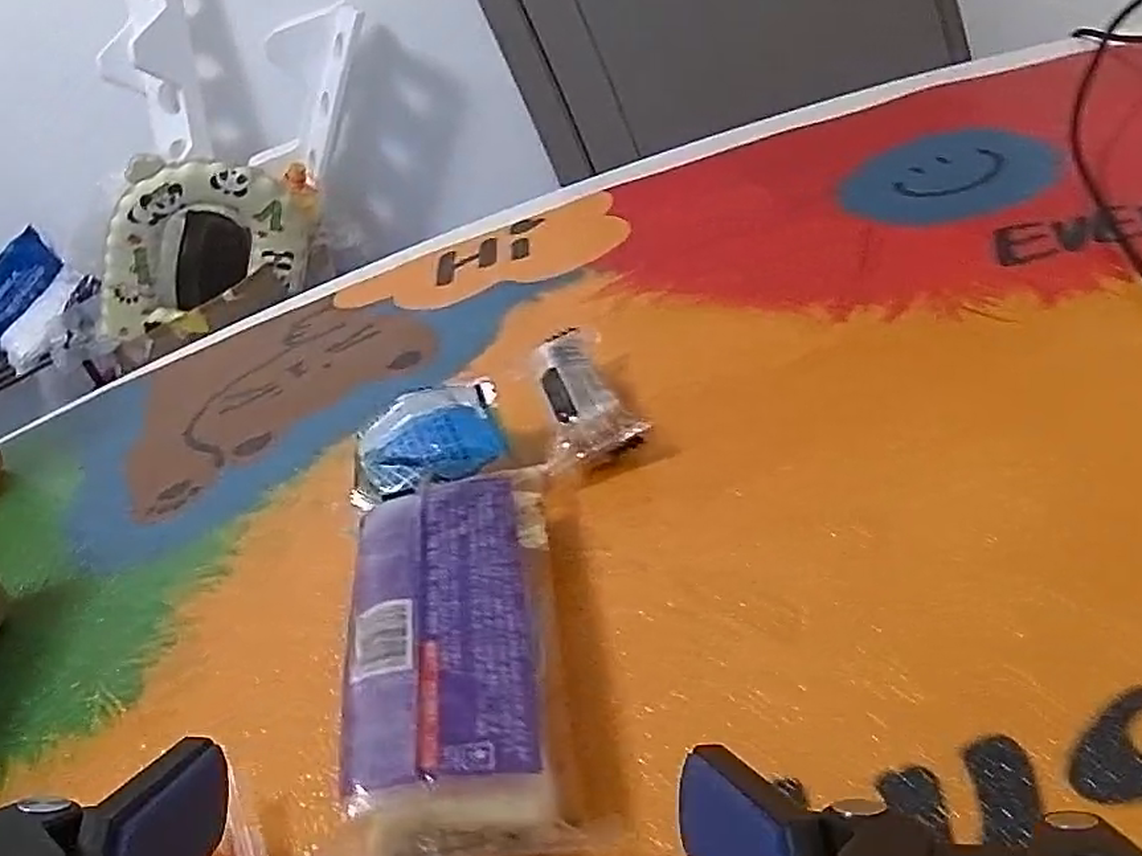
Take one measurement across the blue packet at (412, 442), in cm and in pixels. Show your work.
True size: about 4.5 cm
Opposite edges: (356, 460), (497, 416)
Apparent size = sqrt((497 - 356)^2 + (460 - 416)^2) = 148 px
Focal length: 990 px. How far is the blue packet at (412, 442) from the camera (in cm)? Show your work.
Distance = focal length * true size / apparent size = 990 * 4.5 / 148 = 30.1 cm
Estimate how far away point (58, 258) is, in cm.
204.3
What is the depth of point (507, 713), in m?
0.195
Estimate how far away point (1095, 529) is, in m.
0.188
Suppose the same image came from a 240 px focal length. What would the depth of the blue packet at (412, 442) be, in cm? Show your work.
Distance = focal length * true size / apparent size = 240 * 4.5 / 148 = 7.3 cm
